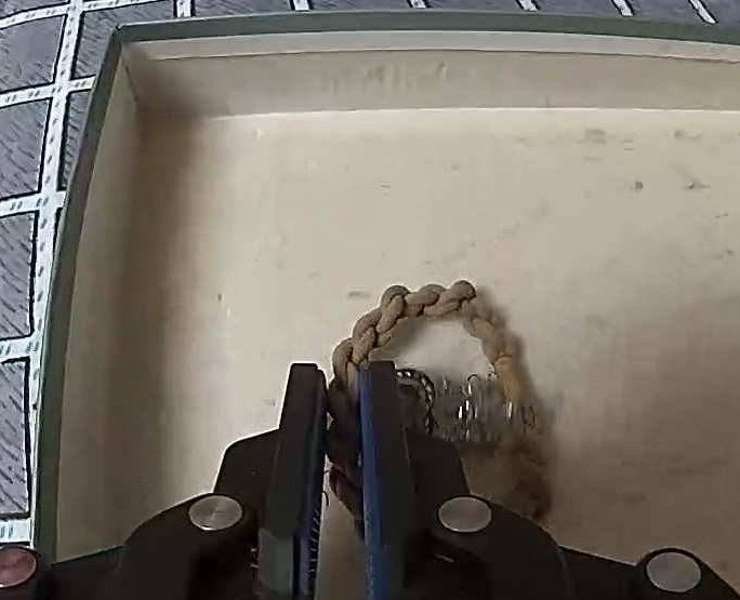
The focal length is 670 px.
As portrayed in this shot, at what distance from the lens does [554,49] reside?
166 mm

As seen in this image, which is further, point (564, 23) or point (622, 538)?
point (564, 23)

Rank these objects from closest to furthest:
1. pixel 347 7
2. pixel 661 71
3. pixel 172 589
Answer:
pixel 172 589 < pixel 661 71 < pixel 347 7

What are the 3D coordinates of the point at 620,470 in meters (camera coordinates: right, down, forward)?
(0.055, 0.039, 0.137)

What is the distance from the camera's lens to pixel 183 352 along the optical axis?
143mm

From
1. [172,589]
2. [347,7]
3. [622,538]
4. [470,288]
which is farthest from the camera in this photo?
[347,7]

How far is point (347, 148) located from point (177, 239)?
5.0 cm

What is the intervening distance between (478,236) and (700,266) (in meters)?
0.062

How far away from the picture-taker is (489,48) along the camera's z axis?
0.164 metres

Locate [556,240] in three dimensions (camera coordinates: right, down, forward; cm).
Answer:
(4.7, -1.4, 16.4)

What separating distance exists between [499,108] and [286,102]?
60 mm

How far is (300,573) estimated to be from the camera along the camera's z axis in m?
0.077

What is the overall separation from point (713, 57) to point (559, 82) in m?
0.051

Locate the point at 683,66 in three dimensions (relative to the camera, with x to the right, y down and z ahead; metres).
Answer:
(0.094, -0.067, 0.175)

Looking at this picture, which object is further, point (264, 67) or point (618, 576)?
point (264, 67)

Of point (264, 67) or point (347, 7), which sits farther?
point (347, 7)

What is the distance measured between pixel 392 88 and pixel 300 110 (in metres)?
0.026

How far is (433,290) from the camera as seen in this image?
0.150 m

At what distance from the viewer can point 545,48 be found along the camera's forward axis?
0.166m

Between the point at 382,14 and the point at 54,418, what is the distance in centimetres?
12.1

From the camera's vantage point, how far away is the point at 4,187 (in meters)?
0.162

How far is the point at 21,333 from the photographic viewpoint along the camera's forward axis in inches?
5.67

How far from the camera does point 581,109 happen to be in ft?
0.605
